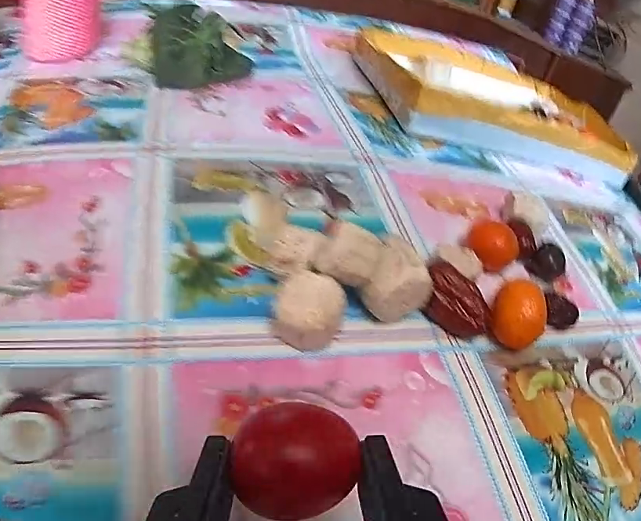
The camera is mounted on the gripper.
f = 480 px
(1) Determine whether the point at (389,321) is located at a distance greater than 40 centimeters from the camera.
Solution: no
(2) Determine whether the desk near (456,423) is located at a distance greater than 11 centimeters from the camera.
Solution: yes
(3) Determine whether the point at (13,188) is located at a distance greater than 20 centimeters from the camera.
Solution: yes
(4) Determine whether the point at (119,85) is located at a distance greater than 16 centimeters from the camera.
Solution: yes
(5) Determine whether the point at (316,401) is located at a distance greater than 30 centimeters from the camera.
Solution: no
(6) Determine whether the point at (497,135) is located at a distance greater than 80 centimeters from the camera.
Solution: no
